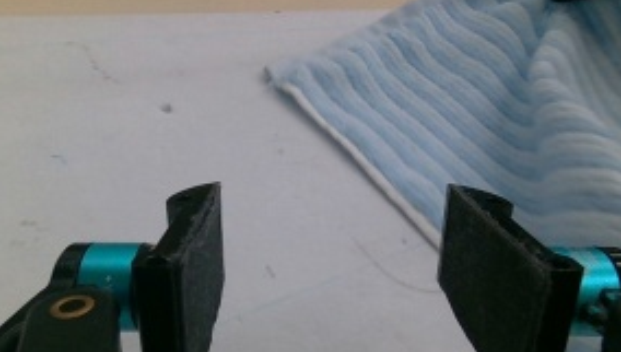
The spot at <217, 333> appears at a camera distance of 0.151 m.
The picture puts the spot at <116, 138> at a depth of 0.204 m.
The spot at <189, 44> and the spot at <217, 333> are 0.185 m apart.
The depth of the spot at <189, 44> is 0.278 m.
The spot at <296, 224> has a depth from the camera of 0.198 m.
